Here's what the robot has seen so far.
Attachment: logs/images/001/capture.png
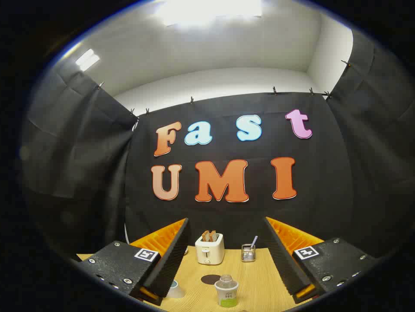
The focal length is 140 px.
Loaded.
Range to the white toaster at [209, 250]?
Roughly 51.6 centimetres from the viewpoint.

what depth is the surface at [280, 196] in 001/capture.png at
Around 73.3 centimetres.

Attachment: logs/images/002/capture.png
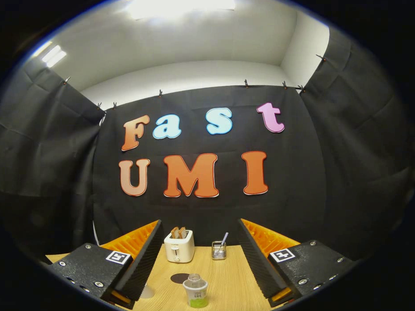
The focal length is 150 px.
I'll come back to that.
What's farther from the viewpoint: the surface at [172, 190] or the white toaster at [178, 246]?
The surface at [172, 190] is the farther one.

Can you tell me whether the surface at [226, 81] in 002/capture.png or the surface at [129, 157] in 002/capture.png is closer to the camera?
The surface at [129, 157] in 002/capture.png is the nearer one.

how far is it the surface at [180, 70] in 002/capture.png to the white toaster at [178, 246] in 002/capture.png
About 239.7 centimetres, straight-line.

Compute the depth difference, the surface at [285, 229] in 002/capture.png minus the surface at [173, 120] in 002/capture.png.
Just about -36.1 centimetres.

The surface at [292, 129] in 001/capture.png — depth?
Depth: 87.3 centimetres.

